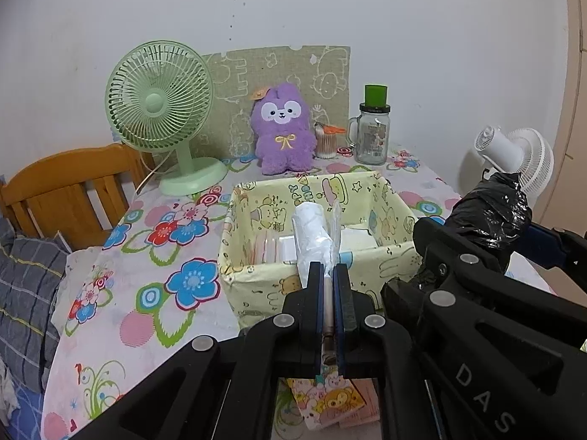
With respect to the white fan seen at (x=523, y=152), where is the yellow cartoon-print box seen at (x=255, y=290) in depth from the camera: closer or farther?
closer
in terms of distance from the camera, is the yellow cartoon-print box seen at (x=255, y=290) farther or closer than the purple plush toy seen at (x=285, y=144)?
closer
Image-space vertical direction needed to move the yellow cartoon-print box seen at (x=255, y=290) onto the purple plush toy seen at (x=285, y=144): up or down?
up
If the camera stays put, does the white fan seen at (x=523, y=152) need to go right or left to end up horizontally centred?
left
To get the white fan seen at (x=523, y=152) onto the yellow cartoon-print box seen at (x=255, y=290), is the required image direction down or up?
down
Is the purple plush toy seen at (x=285, y=144) too wide to grasp if the fingers open to 60 mm? Answer yes or no.
Yes
Look at the purple plush toy seen at (x=285, y=144): is the white fan seen at (x=523, y=152) to its left or its right in the photo?
right
